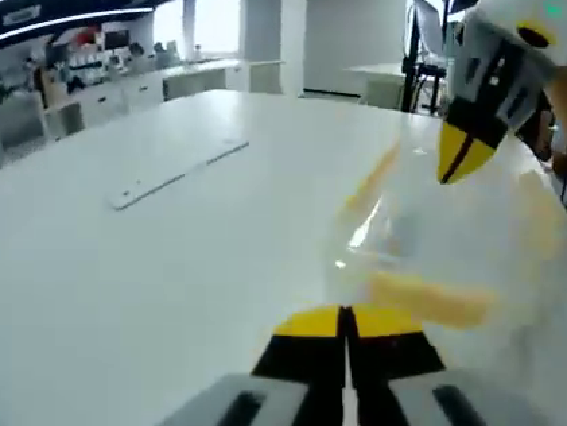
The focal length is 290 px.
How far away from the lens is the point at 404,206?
31.9cm

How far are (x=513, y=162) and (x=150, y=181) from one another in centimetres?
65.3

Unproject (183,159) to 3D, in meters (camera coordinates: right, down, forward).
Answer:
(-0.175, -0.085, 0.464)

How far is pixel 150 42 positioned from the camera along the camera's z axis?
5408 mm

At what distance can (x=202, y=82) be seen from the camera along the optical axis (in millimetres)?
2872

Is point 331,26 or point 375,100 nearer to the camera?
point 375,100

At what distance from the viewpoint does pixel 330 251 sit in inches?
10.41

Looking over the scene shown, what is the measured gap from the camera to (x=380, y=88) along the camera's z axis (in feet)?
6.78

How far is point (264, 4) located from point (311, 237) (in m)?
4.37

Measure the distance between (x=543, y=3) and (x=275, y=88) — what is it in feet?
13.49

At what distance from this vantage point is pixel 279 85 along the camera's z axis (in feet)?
12.40

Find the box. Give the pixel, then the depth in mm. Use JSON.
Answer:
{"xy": [443, 254], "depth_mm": 242}

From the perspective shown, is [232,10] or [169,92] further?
[232,10]

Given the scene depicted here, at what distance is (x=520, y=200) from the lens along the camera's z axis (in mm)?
303

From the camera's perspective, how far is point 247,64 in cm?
294.6

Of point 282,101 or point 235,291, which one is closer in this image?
point 235,291

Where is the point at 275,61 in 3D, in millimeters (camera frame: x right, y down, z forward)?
(-187, -2090, 3579)

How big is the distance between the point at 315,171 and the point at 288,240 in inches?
6.31
